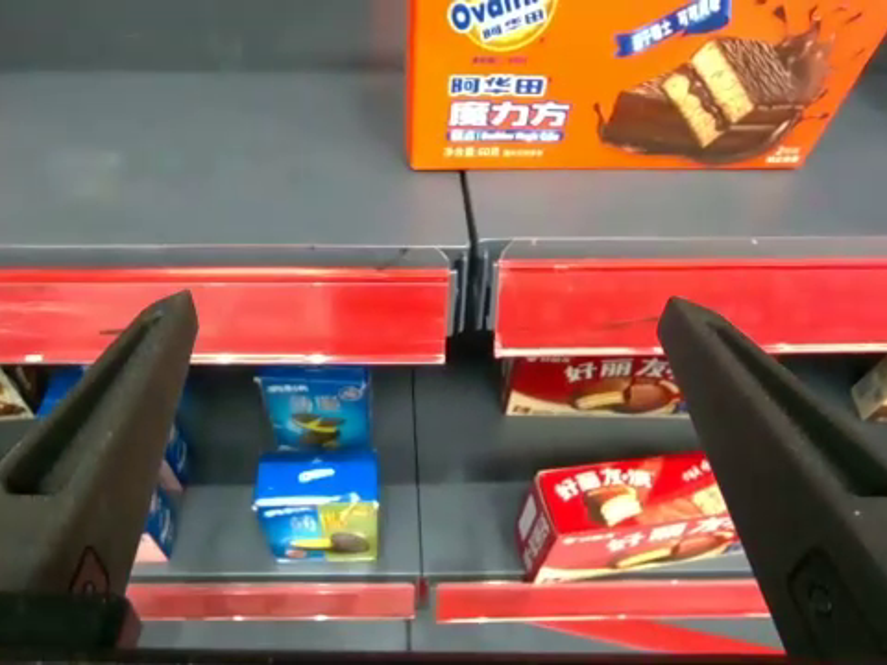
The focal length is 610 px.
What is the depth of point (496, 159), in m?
0.26
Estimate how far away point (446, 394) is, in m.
0.66
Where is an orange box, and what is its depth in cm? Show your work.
Location: (562, 84)
Opposite edges: (409, 84), (850, 84)
Span in pixels = 850 - 409 = 441 px
Real span ≈ 17.3 cm
Distance = focal length × real span / span in pixels = 610 × 17.3 / 441 = 23.9 cm
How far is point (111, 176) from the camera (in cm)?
26.6
